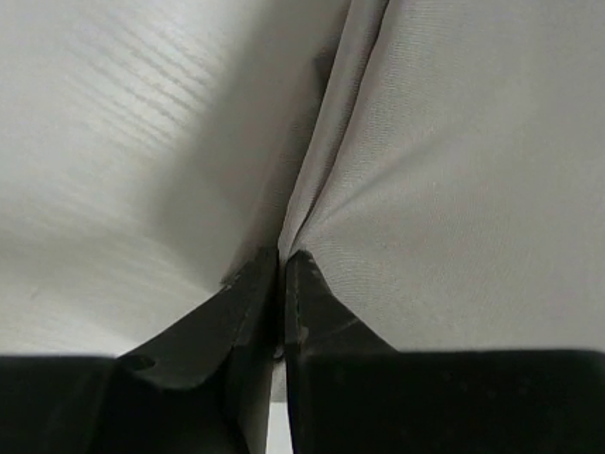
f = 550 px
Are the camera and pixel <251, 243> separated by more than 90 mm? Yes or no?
Yes.
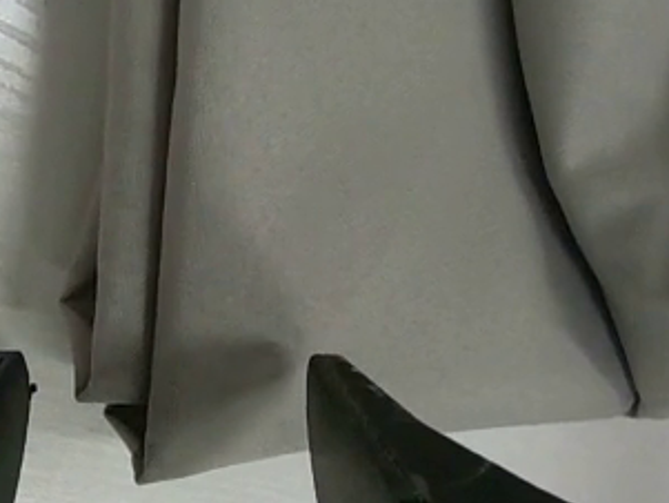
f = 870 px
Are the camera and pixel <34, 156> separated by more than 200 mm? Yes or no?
No.
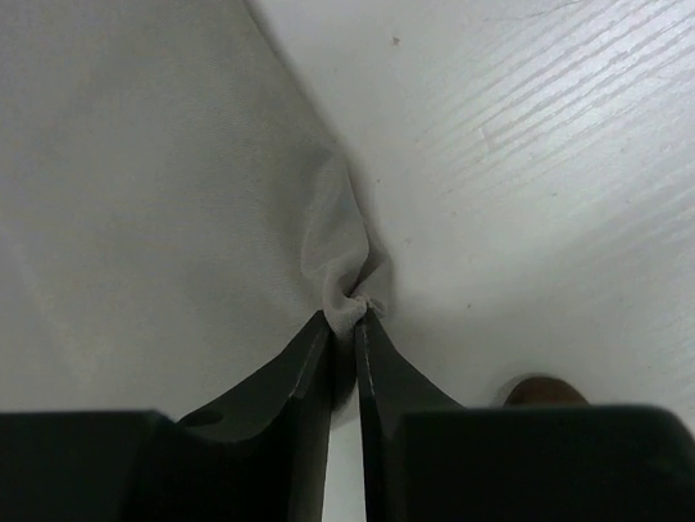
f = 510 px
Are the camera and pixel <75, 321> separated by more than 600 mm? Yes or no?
No.
